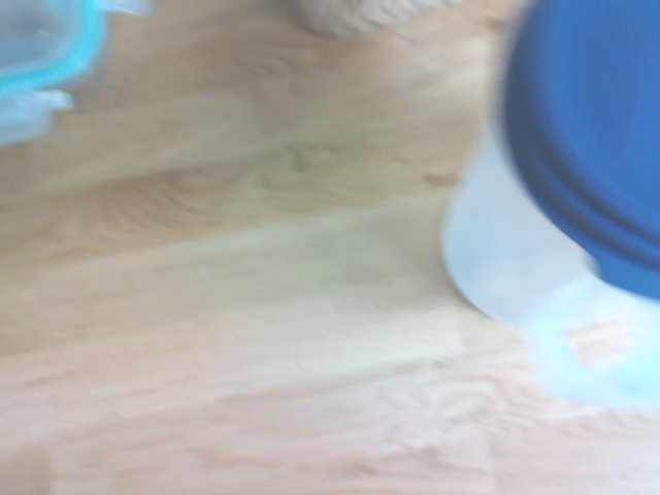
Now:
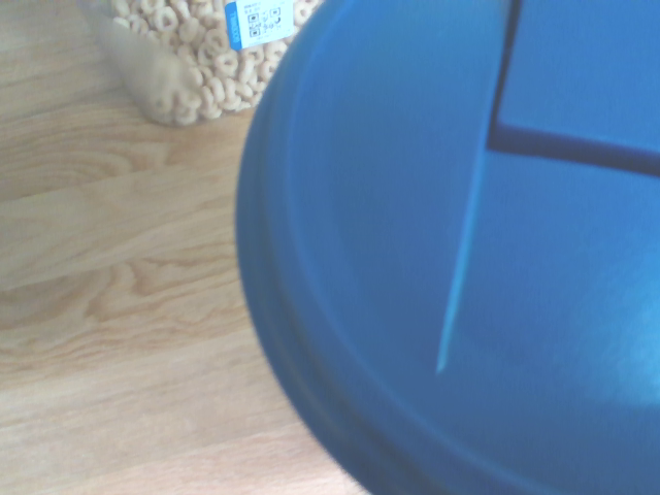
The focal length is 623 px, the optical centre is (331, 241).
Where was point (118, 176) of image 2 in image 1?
[277, 76]
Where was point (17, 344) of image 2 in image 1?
[205, 204]
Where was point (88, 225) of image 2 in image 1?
[255, 114]
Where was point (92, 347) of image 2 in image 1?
[262, 209]
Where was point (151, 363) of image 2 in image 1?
[307, 223]
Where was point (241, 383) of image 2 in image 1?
[378, 242]
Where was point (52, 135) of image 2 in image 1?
[223, 40]
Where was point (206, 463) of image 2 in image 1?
[351, 299]
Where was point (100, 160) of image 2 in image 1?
[262, 62]
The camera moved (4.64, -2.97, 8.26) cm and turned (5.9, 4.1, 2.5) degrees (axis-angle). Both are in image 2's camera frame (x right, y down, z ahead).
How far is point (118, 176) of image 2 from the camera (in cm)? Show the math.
Same point in image 1: (277, 76)
Lens distortion: small
Without the rotation = (277, 76) rotated by (-5.9, -4.1, -2.5) degrees = (228, 145)
Disparity in x = 228 - 118 = 110 px
Pixels from centre = 228 - 331 = -103 px
Depth = (focal length × move right - pixels from centre × move ahead) / disparity = (623 × 4.64 - (-103) × 8.26) / 110 = (2890.72 - (-850.78)) / 110 = 3741.5 / 110 = 34.0 cm
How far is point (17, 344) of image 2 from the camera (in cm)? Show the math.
Same point in image 1: (205, 204)
Lens distortion: small
Without the rotation = (205, 204) rotated by (-5.9, -4.1, -2.5) degrees = (158, 275)
Disparity in x = 158 - 17 = 141 px
Pixels from centre = 158 - 331 = -173 px
Depth = (focal length × move right - pixels from centre × move ahead) / disparity = (623 × 4.64 - (-173) × 8.26) / 141 = (2890.72 - (-1428.98)) / 141 = 4319.7 / 141 = 30.6 cm
